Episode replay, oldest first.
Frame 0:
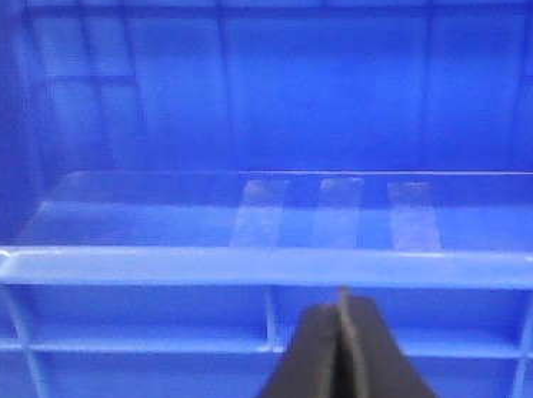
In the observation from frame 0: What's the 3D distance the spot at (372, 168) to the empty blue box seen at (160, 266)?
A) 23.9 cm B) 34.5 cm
B)
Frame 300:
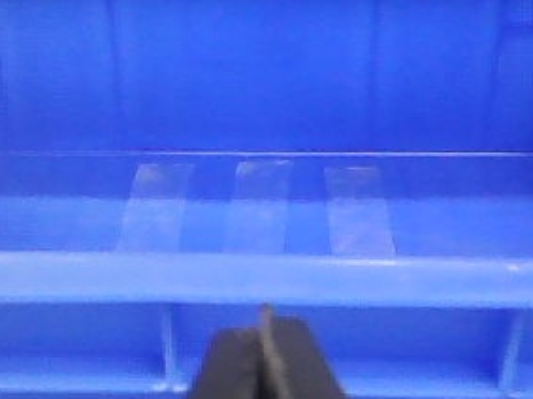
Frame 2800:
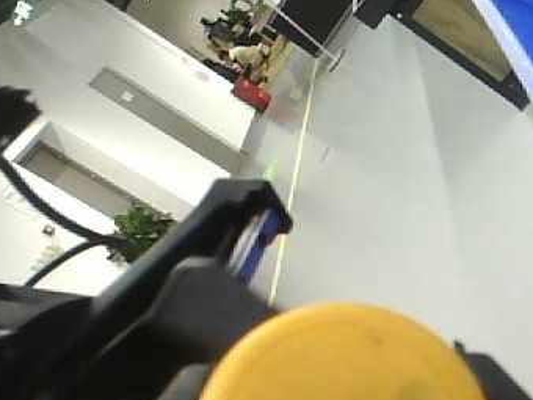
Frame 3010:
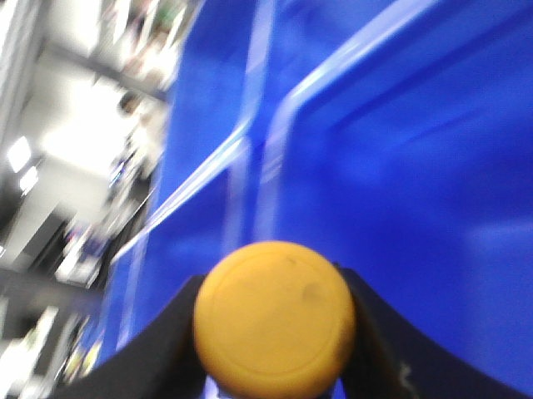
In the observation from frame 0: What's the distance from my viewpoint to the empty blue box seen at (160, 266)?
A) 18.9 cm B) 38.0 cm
A)
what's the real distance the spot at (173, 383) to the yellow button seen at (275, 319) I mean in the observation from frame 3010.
2.5 cm.
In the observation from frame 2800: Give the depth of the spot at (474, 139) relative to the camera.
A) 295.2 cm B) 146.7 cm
A)
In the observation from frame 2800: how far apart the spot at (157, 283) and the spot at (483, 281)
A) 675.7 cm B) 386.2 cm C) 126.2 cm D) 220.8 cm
D)
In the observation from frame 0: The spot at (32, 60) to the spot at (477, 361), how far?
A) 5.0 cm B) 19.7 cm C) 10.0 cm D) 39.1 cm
D)
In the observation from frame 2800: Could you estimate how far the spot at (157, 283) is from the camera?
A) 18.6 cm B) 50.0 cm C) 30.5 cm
A)
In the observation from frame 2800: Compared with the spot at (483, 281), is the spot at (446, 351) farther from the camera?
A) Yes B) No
B)
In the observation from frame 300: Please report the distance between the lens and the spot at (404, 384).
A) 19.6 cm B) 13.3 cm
A)
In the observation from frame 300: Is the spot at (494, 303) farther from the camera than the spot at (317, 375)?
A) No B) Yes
B)
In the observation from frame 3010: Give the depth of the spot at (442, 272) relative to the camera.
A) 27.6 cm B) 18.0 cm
A)
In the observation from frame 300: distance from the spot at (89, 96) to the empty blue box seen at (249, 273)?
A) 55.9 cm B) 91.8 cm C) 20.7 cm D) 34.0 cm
D)
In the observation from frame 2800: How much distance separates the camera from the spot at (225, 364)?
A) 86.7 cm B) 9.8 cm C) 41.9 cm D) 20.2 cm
B)
